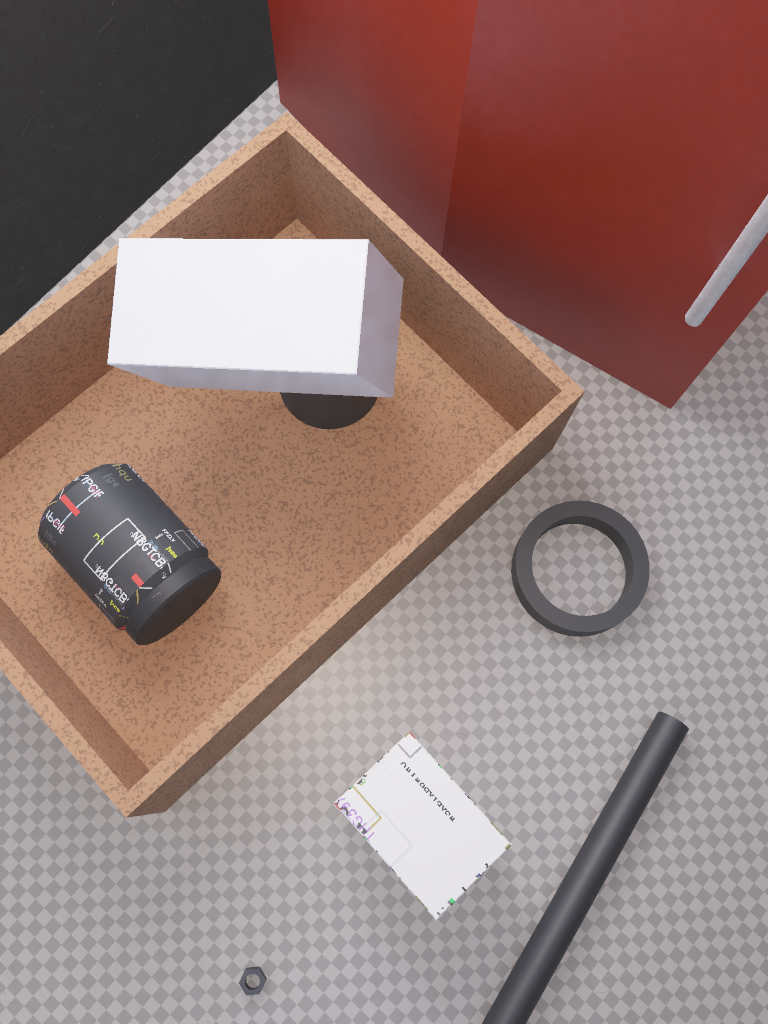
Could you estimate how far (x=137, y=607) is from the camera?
2.189 ft

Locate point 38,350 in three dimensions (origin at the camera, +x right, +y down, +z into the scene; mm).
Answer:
(-244, -114, 698)

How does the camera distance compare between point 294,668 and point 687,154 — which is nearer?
point 687,154

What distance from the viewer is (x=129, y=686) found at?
0.73 metres

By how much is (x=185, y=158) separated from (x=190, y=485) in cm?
68.8

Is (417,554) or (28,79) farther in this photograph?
(28,79)

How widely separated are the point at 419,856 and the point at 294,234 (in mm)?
503

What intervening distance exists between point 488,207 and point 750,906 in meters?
0.52

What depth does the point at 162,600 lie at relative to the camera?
663 millimetres

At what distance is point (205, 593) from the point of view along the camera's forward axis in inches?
28.24

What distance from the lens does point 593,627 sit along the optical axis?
724 mm

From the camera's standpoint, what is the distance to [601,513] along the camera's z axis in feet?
2.45

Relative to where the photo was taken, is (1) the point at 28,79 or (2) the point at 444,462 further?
(1) the point at 28,79

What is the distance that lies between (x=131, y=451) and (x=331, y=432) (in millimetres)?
157

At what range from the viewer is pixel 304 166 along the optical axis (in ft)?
2.43

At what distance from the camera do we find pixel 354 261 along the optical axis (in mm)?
581

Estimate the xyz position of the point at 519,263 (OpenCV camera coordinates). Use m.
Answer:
(0.100, -0.183, 0.731)
